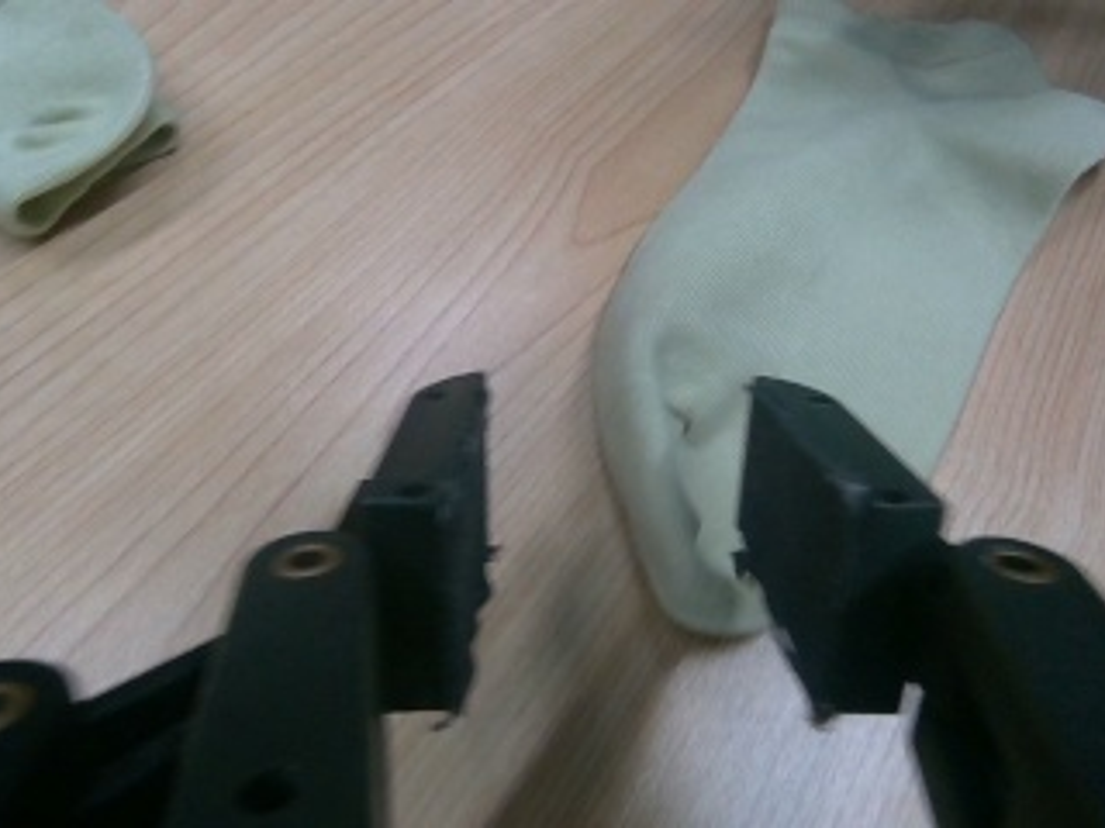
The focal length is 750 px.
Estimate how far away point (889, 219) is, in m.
0.163
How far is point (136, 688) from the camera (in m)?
0.064
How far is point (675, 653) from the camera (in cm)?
11.6
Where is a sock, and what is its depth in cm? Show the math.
Pixel: (820, 274)
Edges: (665, 211), (961, 402)
Span in pixels = √((961 - 665)² + (402 - 211)²) = 352 px
True span ≈ 7.0 cm
Depth = focal length × true span / span in pixels = 750 × 7.0 / 352 = 14.9 cm
